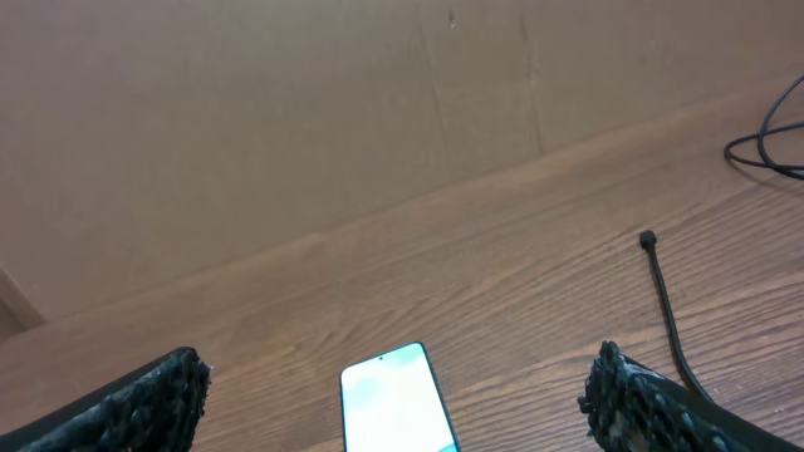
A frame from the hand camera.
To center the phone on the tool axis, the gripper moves 1cm left and 18cm down.
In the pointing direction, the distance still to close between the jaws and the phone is 14cm.
